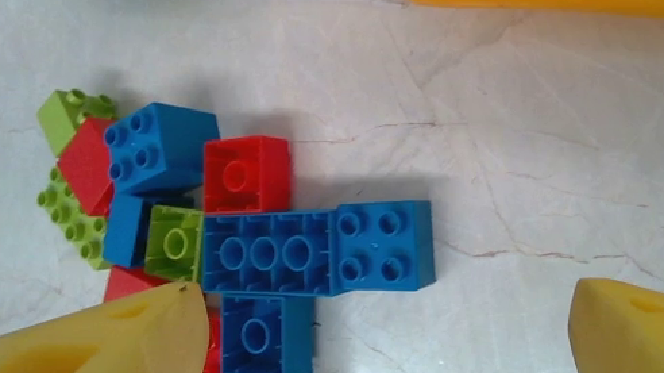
gripper needs to avoid the lime brick seen at (65, 110) — move left or right?

right

Based on this photo, does the end effector appear left of the blue brick seen at (158, 143)? Return a boolean.

false

If the gripper moves 300 mm forward, will its fingertips undershoot the blue brick seen at (158, 143)? Return a boolean.

false

